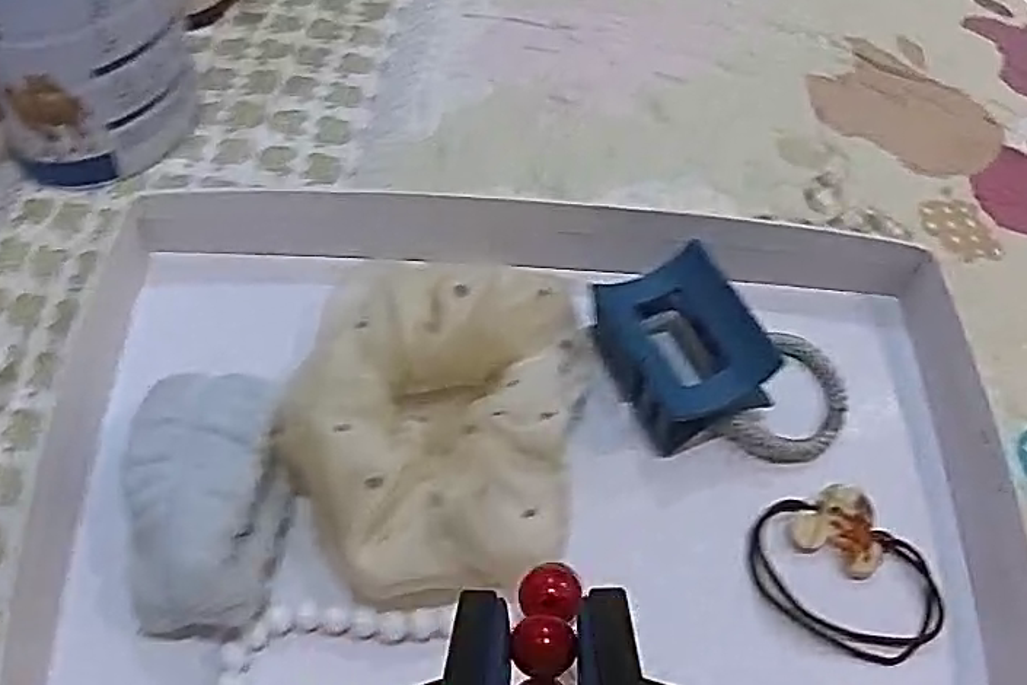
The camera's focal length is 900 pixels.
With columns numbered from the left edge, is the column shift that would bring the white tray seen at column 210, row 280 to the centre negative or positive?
positive
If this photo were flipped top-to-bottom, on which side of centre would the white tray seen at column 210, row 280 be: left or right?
left
